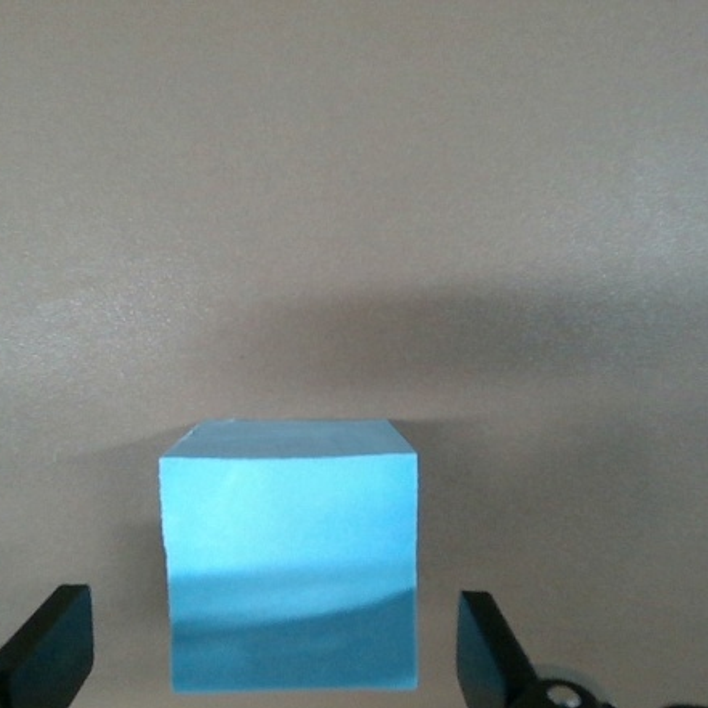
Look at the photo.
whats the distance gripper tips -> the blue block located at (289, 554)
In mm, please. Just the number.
30
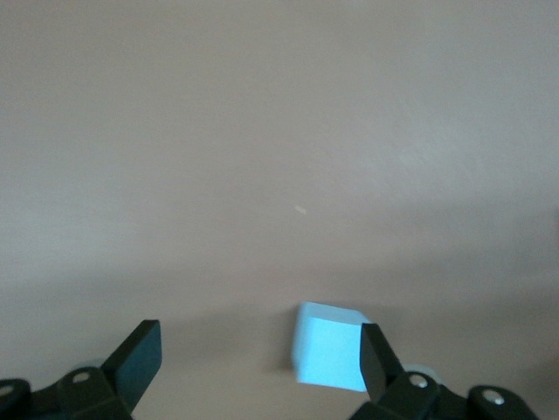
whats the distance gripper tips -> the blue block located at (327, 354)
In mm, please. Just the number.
152
